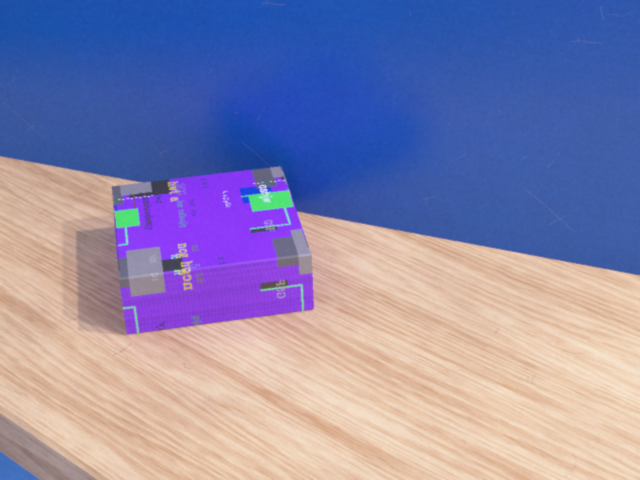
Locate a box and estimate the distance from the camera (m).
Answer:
(210, 250), 0.556 m

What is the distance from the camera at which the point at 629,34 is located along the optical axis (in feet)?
1.723

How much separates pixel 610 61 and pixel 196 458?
9.98 inches

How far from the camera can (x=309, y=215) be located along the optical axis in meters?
0.644

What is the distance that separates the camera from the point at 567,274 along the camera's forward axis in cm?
58.7

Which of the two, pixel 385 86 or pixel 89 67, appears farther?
pixel 89 67

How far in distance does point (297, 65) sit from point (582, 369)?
208mm

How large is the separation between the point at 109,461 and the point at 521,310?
0.676ft

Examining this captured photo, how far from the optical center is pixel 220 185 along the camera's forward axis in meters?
0.609

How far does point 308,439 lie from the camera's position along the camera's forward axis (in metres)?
0.489

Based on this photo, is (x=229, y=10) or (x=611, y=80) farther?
(x=229, y=10)

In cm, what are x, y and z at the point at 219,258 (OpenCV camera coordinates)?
(-4.7, 0.9, 55.0)

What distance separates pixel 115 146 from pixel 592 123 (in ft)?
0.894

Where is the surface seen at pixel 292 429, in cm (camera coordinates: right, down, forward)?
(-1.1, 7.9, 49.5)

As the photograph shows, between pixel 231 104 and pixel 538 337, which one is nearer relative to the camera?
pixel 538 337

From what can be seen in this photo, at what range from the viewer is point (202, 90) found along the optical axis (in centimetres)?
63.2

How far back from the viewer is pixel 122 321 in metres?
0.565

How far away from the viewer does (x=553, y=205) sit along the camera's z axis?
0.583 metres
